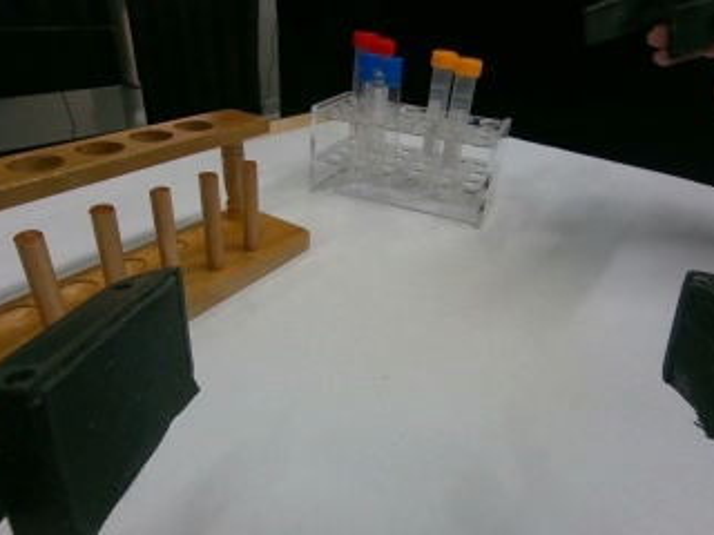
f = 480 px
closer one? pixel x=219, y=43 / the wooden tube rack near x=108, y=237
wooden tube rack near x=108, y=237
